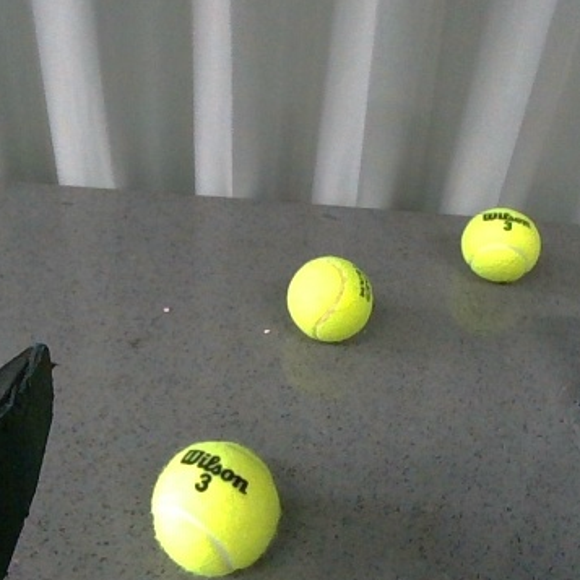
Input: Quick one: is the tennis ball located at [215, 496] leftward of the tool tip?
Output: Yes.
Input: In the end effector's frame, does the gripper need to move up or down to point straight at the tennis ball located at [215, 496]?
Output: Down.
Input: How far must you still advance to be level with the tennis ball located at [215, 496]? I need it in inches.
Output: Roughly 5.6 inches.
